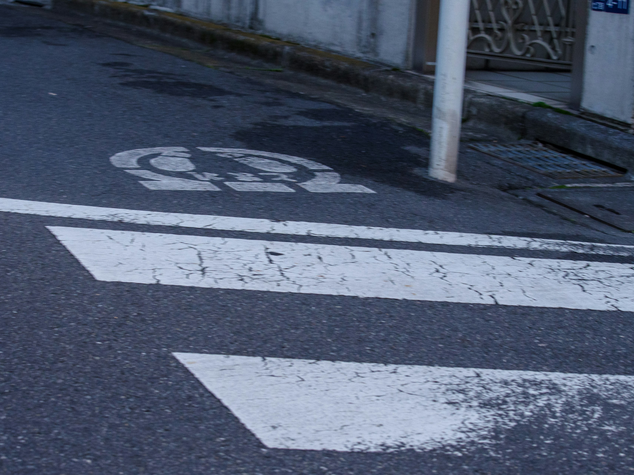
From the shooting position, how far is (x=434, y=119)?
38.8 ft

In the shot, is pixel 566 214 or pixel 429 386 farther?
pixel 566 214

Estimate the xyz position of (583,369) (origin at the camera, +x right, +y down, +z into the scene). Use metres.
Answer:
(1.00, 0.49, 6.20)

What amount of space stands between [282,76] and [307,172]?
27.2ft

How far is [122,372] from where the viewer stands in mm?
5509

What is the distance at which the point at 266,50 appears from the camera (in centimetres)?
2088

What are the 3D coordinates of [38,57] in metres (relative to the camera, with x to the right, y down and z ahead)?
(-3.02, -1.95, 18.01)

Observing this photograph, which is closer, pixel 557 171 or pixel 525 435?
pixel 525 435

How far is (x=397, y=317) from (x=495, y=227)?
3121 millimetres

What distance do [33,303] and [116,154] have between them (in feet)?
15.9

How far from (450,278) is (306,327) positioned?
1.54m

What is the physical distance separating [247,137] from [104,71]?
4728mm

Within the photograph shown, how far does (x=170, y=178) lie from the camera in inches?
404

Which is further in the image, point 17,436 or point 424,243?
point 424,243

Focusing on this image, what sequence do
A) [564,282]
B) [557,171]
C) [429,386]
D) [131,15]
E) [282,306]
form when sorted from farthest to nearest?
[131,15], [557,171], [564,282], [282,306], [429,386]

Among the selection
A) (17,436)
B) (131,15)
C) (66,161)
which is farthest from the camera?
(131,15)

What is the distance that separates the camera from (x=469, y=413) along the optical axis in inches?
211

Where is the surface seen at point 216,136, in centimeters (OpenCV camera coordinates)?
(-77, -78, 1273)

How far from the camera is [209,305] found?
6.68 m

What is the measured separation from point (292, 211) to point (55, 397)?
445 centimetres

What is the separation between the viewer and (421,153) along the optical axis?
43.2ft

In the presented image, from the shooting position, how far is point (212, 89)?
1633 centimetres

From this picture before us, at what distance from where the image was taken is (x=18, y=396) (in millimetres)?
5107
